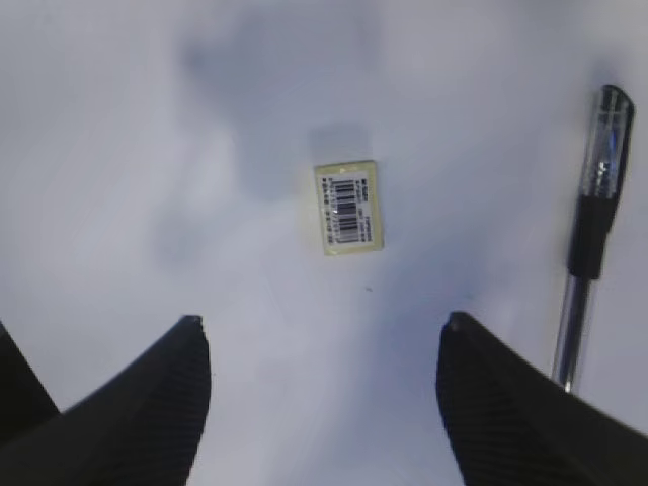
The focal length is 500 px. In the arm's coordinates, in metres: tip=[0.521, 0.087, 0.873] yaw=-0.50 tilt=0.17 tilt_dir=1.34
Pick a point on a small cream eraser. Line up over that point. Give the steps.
Small cream eraser: pixel (348, 207)
Spot straight below the gripper: (326, 239)
Gap right in the picture ≈ 0.009 m
Gap up in the picture ≈ 0.013 m
Picture right, in the arm's axes = (cos(yaw), sin(yaw)) = (cos(-0.50), sin(-0.50)) = (0.878, -0.479)
Picture up, in the arm's axes = (-sin(yaw), cos(yaw)) = (0.479, 0.878)
Move = gap right × picture right + gap up × picture up = 0.009 × (0.878, -0.479) + 0.013 × (0.479, 0.878) = (0.014, 0.007) m
New position = tip + move = (0.521, 0.087) + (0.014, 0.007) = (0.535, 0.094) m
Distance to move = √(0.014² + 0.007²) = 0.016 m
Already lined up (within 0.02 m)? 0.016 < 0.02, so yes
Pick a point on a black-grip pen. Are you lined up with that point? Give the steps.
Black-grip pen: pixel (587, 244)
Spot straight below the gripper: (326, 239)
Gap right in the picture ≈ 0.098 m
Gap up in the picture ≈ 0.001 m
Picture right, in the arm's axes = (cos(yaw), sin(yaw)) = (cos(-0.50), sin(-0.50)) = (0.878, -0.479)
Picture up, in the arm's axes = (-sin(yaw), cos(yaw)) = (0.479, 0.878)
Move = gap right × picture right + gap up × picture up = 0.098 × (0.878, -0.479) + 0.001 × (0.479, 0.878) = (0.087, -0.046) m
New position = tip + move = (0.521, 0.087) + (0.087, -0.046) = (0.608, 0.041) m
Distance to move = √(0.087² + (-0.046)²) = 0.098 m
Lined up (within 0.02 m)? 0.098 ≥ 0.02, so no
